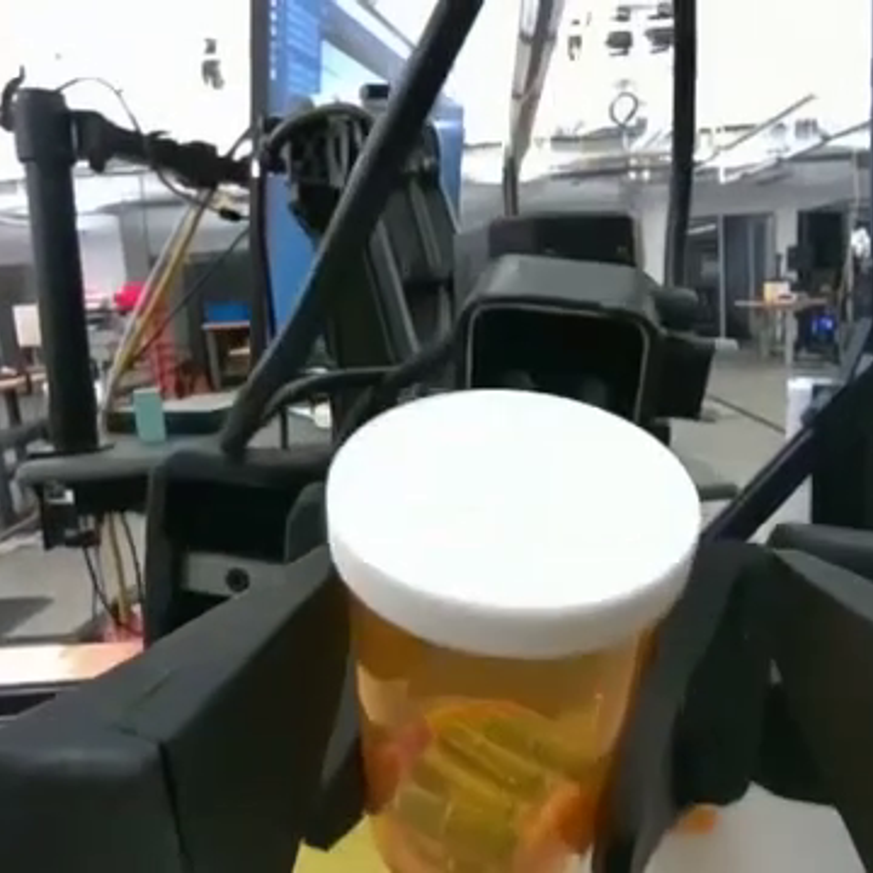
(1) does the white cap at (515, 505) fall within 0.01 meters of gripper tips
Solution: no
